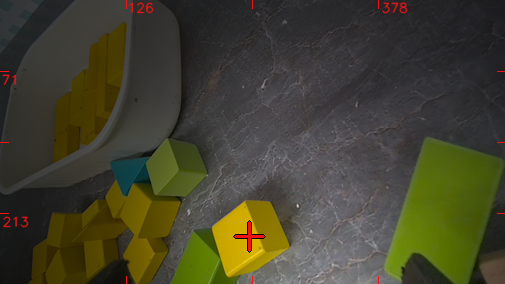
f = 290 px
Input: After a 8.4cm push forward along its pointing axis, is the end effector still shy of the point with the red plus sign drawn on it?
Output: Nope.
